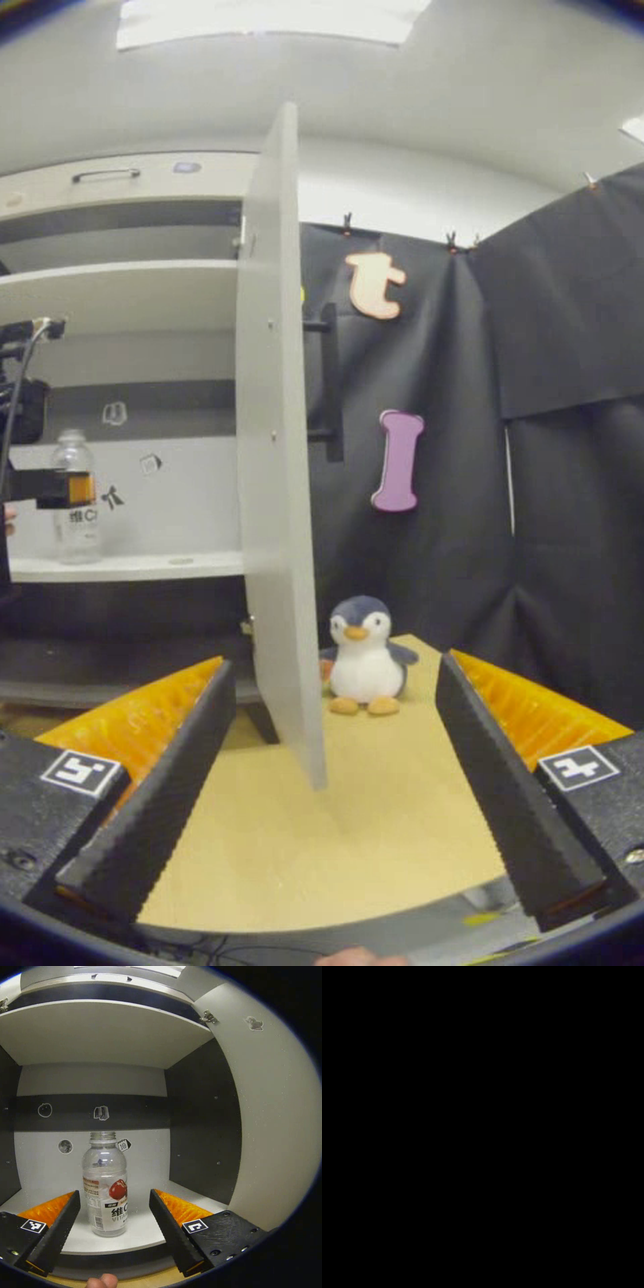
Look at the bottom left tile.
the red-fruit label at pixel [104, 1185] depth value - 0.14 m.
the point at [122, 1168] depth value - 0.16 m.
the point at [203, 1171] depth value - 0.33 m.
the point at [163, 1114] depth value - 0.45 m.
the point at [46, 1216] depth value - 0.06 m.
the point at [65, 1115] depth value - 0.30 m.
